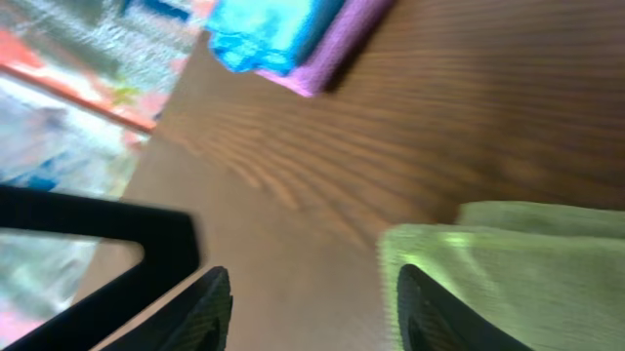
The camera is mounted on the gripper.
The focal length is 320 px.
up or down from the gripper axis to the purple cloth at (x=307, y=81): up
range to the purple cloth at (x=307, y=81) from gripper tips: 19.3 cm
